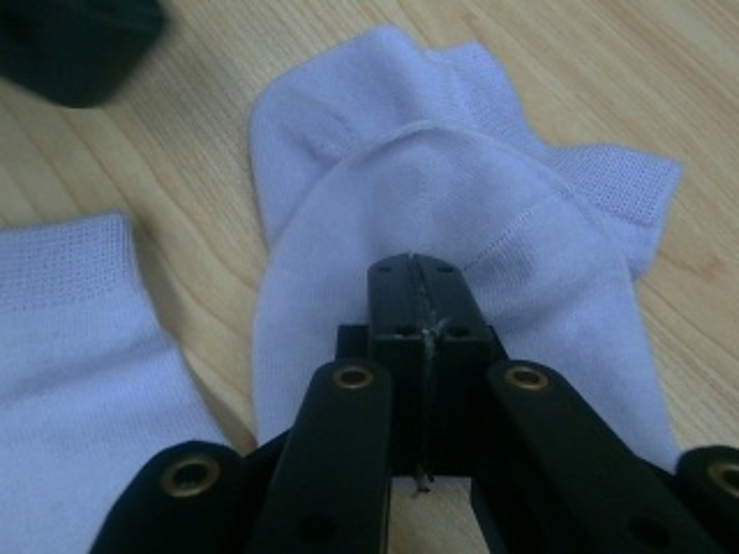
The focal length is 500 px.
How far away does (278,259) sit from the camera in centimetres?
9.7

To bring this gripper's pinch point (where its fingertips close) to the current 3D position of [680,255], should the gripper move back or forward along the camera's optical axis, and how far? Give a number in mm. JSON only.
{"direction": "forward", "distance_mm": 18}

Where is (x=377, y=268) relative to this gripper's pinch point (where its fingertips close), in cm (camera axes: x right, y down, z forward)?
(-0.5, -0.8, -1.9)

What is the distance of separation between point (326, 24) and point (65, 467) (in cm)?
12.4

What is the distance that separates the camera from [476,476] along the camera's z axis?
0.077 metres

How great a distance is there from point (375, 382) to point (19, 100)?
0.116 m

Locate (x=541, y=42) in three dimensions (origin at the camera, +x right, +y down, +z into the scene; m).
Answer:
(0.050, -0.068, 0.146)

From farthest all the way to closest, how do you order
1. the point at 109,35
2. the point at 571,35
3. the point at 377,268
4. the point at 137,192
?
1. the point at 571,35
2. the point at 137,192
3. the point at 377,268
4. the point at 109,35

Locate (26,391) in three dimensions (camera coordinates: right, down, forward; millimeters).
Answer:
(-67, 22, 95)

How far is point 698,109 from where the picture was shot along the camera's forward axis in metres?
0.146

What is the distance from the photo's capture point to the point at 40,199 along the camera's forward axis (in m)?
0.113

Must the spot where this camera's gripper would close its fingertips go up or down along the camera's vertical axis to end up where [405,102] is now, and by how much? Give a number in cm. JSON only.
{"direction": "up", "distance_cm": 4.3}

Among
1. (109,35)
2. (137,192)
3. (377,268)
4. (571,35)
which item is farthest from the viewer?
(571,35)

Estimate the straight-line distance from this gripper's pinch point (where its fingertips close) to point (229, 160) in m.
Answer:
0.054

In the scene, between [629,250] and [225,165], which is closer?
[629,250]

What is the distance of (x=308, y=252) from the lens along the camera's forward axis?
3.80 inches

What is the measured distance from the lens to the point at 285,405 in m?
0.091

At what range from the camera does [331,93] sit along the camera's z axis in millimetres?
109

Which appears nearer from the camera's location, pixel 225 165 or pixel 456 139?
pixel 456 139

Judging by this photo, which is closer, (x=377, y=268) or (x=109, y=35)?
(x=109, y=35)

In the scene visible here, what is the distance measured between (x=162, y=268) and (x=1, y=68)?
0.050 metres

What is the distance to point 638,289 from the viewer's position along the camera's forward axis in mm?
126

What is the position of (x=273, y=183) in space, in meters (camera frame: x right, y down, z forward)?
(-0.021, -0.020, 0.108)

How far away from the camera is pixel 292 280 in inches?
3.76

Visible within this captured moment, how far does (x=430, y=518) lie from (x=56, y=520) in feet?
0.232

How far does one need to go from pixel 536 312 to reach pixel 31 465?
99 millimetres

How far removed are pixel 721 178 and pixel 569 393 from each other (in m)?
0.111
